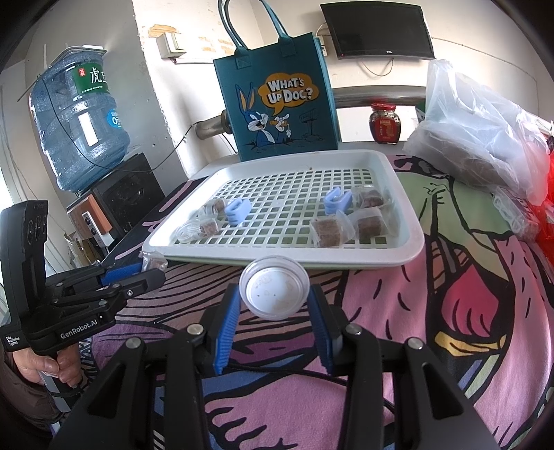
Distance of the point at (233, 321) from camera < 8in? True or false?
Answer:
true
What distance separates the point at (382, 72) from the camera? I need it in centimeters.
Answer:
about 102.1cm
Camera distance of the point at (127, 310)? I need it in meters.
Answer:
about 0.203m
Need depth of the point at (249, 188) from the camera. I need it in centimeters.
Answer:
about 34.9cm
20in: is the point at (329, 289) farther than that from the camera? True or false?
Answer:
false
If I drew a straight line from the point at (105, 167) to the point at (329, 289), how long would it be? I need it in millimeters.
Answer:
about 558mm
